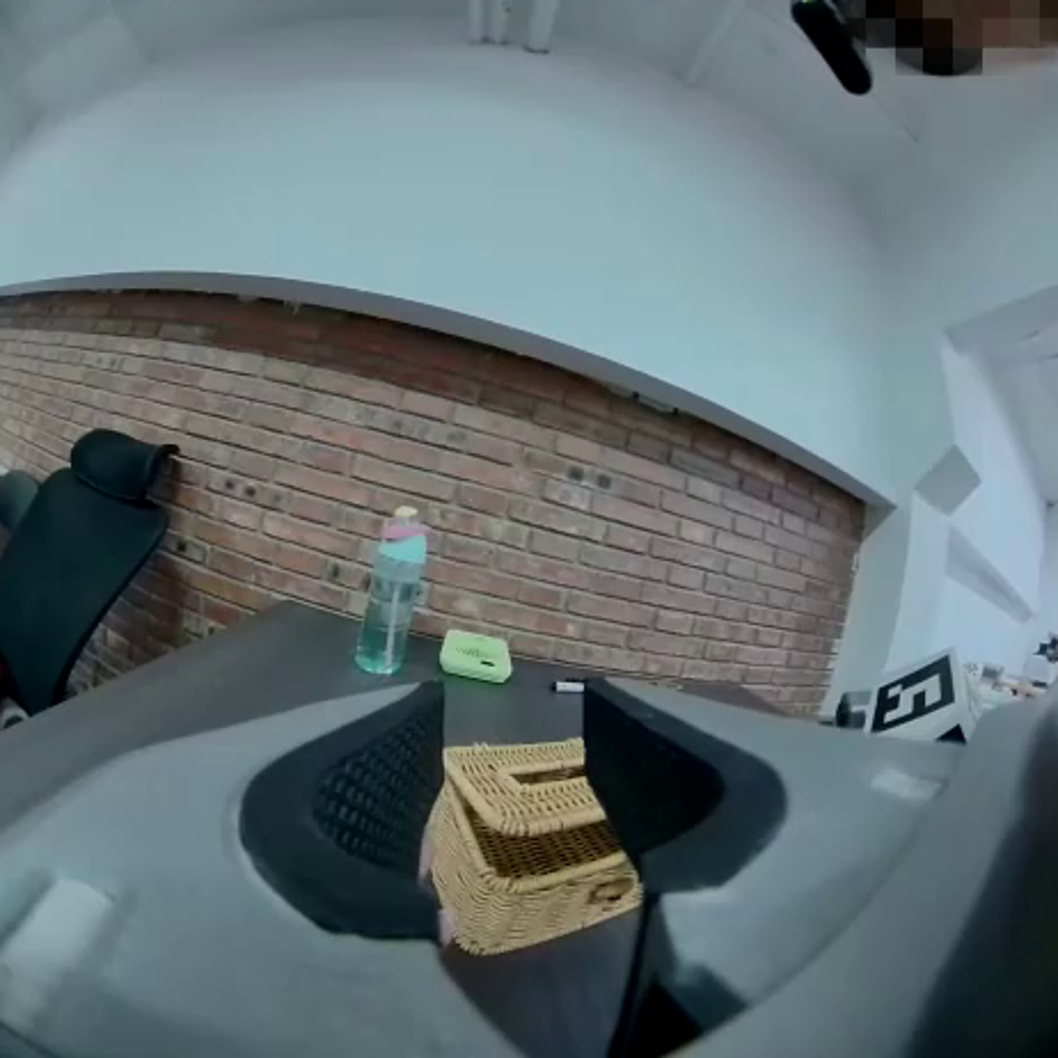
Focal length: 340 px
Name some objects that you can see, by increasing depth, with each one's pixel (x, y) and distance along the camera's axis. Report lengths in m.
1. clear water bottle: [395, 589]; 0.524 m
2. green plastic box: [463, 653]; 0.622 m

